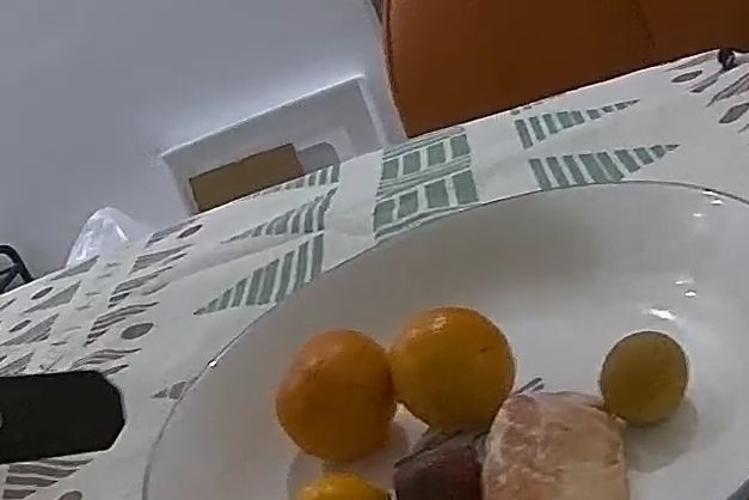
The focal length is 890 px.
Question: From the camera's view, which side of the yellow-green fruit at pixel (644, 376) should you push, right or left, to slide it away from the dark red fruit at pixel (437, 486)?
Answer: Left

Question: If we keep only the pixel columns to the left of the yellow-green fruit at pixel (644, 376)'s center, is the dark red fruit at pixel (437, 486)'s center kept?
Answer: Yes

